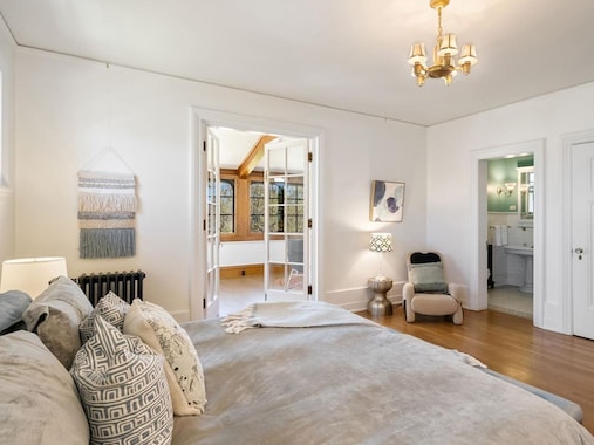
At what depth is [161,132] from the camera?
3.47 metres

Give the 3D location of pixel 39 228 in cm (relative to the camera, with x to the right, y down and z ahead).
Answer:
(-218, 5, 307)

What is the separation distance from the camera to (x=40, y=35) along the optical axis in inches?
110

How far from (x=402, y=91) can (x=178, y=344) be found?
3.48 m

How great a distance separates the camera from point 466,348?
3.17 metres

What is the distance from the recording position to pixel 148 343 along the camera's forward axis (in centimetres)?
126

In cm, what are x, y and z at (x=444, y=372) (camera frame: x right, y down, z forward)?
(61, 62, 136)

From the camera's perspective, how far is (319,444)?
1.00 m

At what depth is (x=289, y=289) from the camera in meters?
4.52

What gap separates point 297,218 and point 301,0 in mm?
2718

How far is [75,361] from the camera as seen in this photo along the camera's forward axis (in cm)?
102

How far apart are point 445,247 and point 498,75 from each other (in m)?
2.45

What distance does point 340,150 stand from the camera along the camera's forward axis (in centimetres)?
444

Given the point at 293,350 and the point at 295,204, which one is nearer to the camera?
the point at 293,350

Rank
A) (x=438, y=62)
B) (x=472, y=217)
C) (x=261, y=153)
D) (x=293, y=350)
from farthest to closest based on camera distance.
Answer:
(x=261, y=153) → (x=472, y=217) → (x=438, y=62) → (x=293, y=350)

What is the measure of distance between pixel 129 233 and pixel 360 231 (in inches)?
108

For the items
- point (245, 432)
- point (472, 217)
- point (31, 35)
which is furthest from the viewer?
point (472, 217)

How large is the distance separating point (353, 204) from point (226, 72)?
222cm

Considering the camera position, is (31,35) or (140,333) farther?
(31,35)

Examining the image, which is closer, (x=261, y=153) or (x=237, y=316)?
(x=237, y=316)

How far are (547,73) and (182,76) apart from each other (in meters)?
3.57

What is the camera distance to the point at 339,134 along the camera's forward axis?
4.42 m

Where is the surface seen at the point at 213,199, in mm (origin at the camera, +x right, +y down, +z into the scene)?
(-965, -270, 4088)
